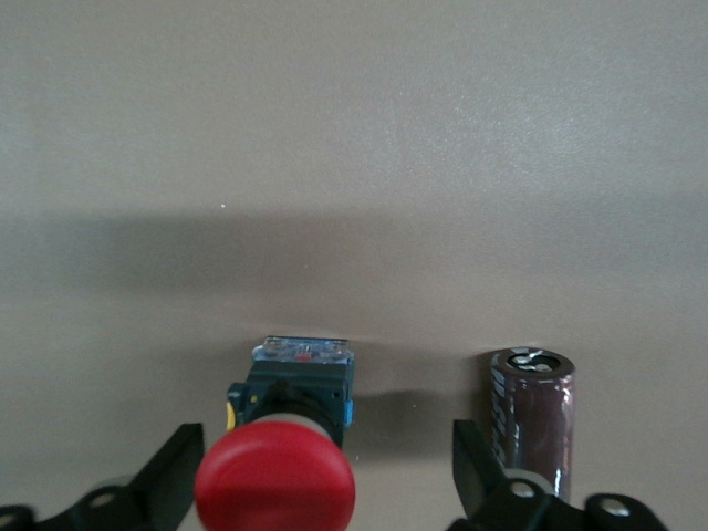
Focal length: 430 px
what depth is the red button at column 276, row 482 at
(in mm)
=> About 102 mm.
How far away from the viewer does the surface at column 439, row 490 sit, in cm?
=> About 19.0 cm.
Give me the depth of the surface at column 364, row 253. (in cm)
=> About 17.0 cm.
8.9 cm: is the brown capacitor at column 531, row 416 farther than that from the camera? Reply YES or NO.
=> YES.
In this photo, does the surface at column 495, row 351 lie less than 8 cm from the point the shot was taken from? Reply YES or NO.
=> NO.
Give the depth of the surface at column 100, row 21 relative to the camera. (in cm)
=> About 15.1 cm.
